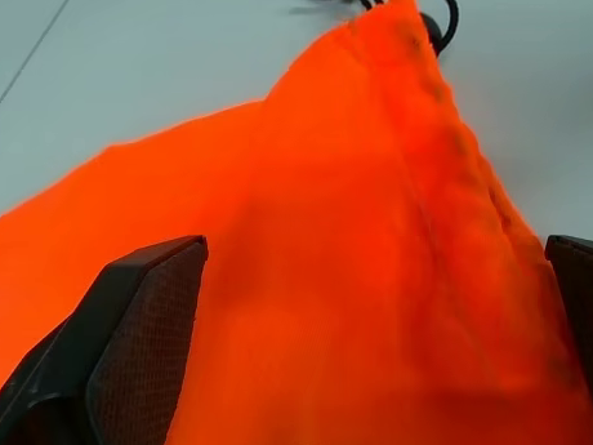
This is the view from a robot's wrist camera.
What is the distance between the camera and pixel x=560, y=190? 10.8 centimetres, roughly.
Next: depth of pixel x=543, y=141 minus depth of pixel x=112, y=425. It's 5.1 centimetres farther away.
What's the range from the camera to the pouch at x=344, y=293? I'd say 10.6 centimetres.
What distance separates pixel x=72, y=325 from the camera? About 6.8 centimetres.
Compute the norm of the vector from pixel x=72, y=325 to the pouch at x=344, y=293. It comes to 5.4 centimetres.
i need the depth for pixel x=500, y=204 Roughly 10.3 centimetres from the viewpoint.
distance from camera to pixel x=491, y=351? 8.9 centimetres or so.
What's the range from the camera to pixel x=476, y=279? I'd say 9.5 centimetres.
